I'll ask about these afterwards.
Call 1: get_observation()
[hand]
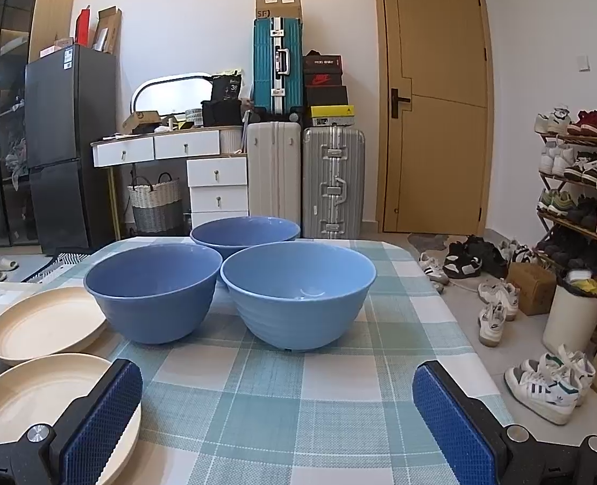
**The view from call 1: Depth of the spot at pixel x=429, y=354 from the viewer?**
1.3 ft

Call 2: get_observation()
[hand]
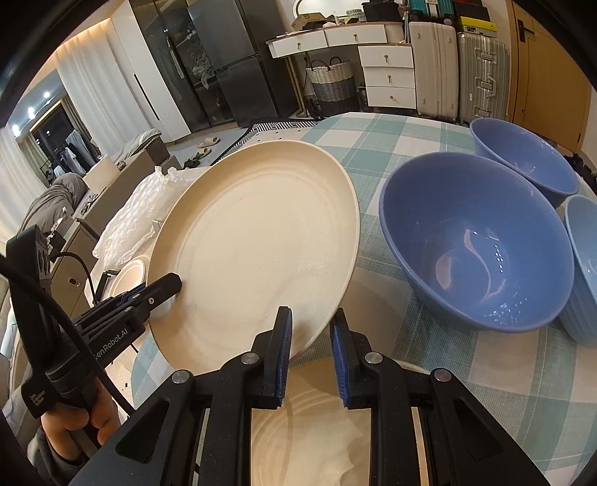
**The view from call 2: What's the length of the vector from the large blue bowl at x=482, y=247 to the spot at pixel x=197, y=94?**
10.0 ft

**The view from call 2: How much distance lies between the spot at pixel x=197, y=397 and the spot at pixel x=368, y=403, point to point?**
0.2 ft

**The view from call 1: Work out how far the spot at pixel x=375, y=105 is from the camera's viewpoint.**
7.9 ft

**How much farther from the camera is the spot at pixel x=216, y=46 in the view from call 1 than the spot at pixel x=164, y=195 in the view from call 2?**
5.3 ft

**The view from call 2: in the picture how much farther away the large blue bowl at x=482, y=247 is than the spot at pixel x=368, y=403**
0.4 ft

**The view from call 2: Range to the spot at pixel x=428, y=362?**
0.6 ft

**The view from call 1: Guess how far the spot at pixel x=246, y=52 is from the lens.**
7.2 ft

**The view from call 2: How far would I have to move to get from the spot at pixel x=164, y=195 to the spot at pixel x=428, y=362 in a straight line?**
2.4 ft

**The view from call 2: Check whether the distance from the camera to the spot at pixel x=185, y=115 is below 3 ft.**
no

